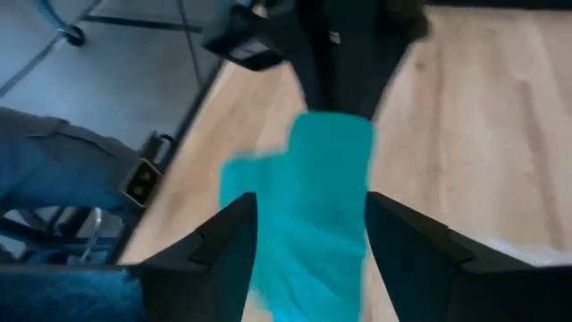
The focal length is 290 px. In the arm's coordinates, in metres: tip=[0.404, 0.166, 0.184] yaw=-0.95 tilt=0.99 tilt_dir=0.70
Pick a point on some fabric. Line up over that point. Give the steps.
Fabric: pixel (307, 180)
Spot straight below the gripper: (322, 300)
Gap right in the image ≈ -0.003 m
Gap up in the image ≈ 0.025 m
Image right, in the arm's axes = (cos(yaw), sin(yaw)) = (cos(-0.95), sin(-0.95)) = (0.582, -0.813)
Image up, in the arm's axes = (-sin(yaw), cos(yaw)) = (0.813, 0.582)
Move = gap right × image right + gap up × image up = -0.003 × (0.582, -0.813) + 0.025 × (0.813, 0.582) = (0.019, 0.017) m
New position = tip + move = (0.404, 0.166) + (0.019, 0.017) = (0.423, 0.183) m
Distance to move = √(0.019² + 0.017²) = 0.025 m
Already lined up (within 0.02 m)? 0.025 ≥ 0.02, so no
